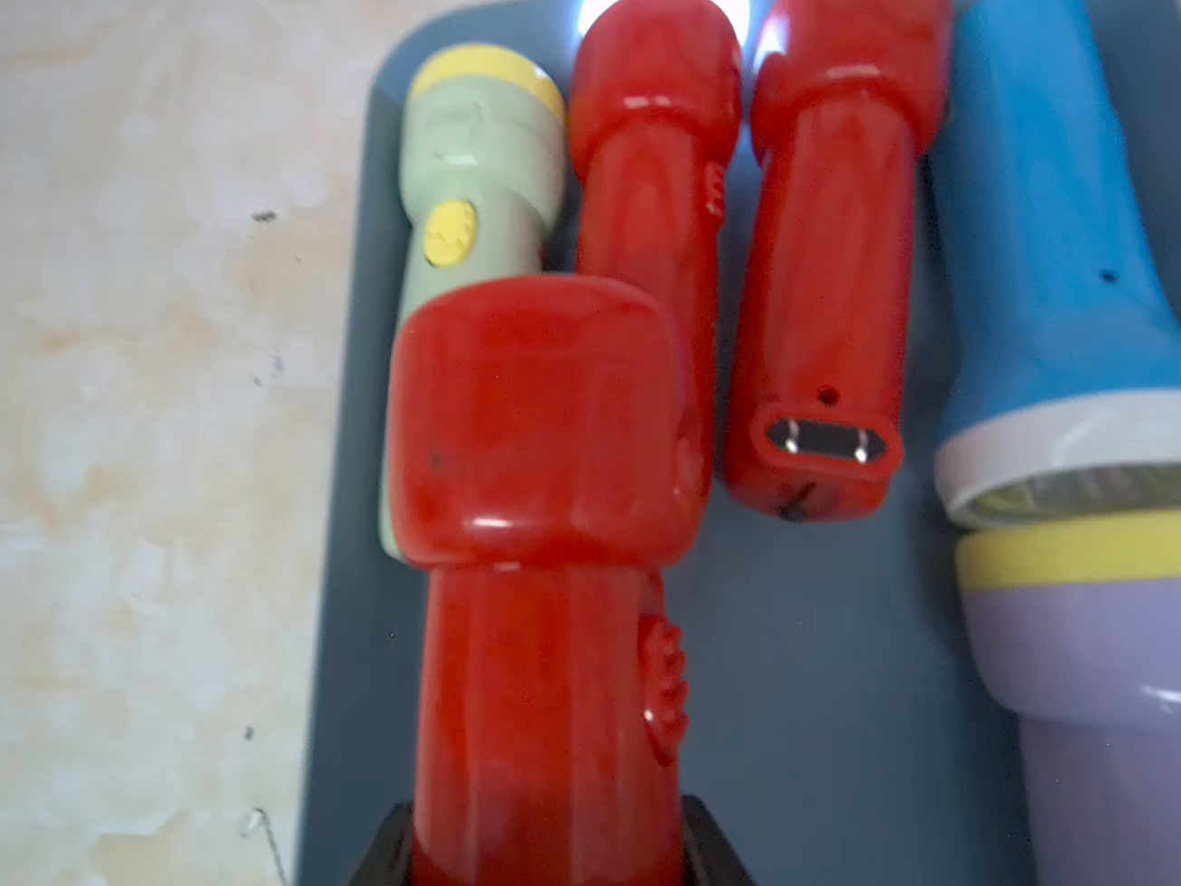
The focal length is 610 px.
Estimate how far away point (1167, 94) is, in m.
0.135
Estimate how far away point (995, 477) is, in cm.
11.8
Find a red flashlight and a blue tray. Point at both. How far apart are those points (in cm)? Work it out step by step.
Red flashlight: pixel (857, 28), depth: about 14.2 cm
Blue tray: pixel (851, 747), depth: about 14.4 cm
Difference in the image plane: about 15.8 cm
Depth difference = 14.4 - 14.2 = 0.2 cm
Distance = sqrt(difference in the image plane^2 + depth difference^2) = sqrt(15.8^2 + 0.2^2) = 15.8 cm
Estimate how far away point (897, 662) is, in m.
0.147
